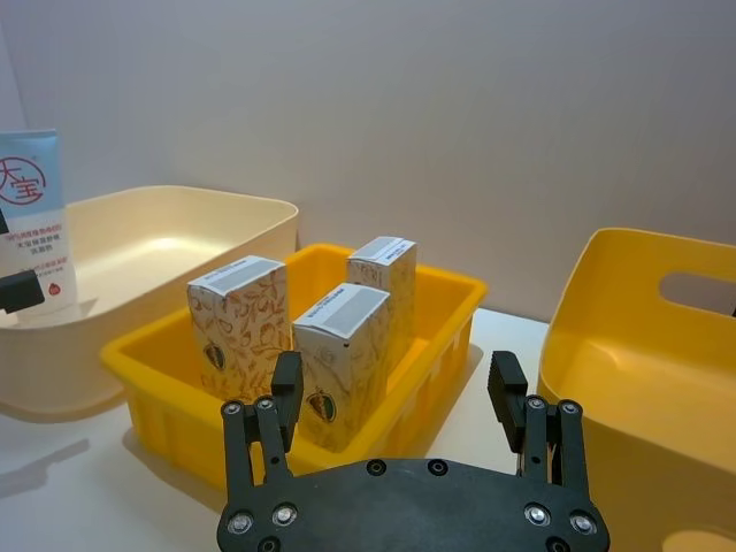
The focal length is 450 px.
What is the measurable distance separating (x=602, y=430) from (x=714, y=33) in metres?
0.347

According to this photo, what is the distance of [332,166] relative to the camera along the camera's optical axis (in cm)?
51.5

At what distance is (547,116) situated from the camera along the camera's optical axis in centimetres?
40.6

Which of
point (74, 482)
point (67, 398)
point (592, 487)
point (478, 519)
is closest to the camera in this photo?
point (478, 519)

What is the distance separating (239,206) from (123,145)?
22.5 centimetres

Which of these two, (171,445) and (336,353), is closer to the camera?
(336,353)

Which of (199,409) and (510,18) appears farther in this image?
(510,18)

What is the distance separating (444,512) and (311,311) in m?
0.165

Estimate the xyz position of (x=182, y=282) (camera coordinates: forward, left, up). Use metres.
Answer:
(0.355, 0.148, -0.005)

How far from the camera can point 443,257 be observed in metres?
0.499

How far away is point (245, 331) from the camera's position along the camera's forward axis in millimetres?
297

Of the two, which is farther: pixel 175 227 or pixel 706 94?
pixel 175 227

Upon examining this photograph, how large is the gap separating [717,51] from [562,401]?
0.352 metres

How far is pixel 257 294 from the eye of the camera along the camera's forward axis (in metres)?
0.300

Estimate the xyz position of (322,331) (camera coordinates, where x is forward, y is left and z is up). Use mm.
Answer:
(240, 25, -30)

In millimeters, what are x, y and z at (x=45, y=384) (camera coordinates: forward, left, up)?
(295, 214, -72)

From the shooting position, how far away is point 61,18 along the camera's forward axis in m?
0.606

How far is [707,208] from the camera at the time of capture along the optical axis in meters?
0.381

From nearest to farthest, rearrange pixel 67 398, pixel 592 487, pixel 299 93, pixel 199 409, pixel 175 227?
pixel 592 487 → pixel 199 409 → pixel 67 398 → pixel 299 93 → pixel 175 227

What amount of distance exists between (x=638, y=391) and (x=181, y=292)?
384 mm

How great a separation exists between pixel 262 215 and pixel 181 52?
21.9 cm

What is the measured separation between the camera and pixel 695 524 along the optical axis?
0.515 ft

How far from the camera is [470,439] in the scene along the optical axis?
31.7 centimetres
